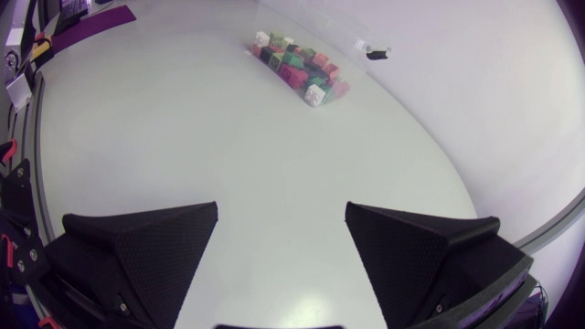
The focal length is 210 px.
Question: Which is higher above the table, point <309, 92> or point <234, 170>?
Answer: Point <309, 92>.

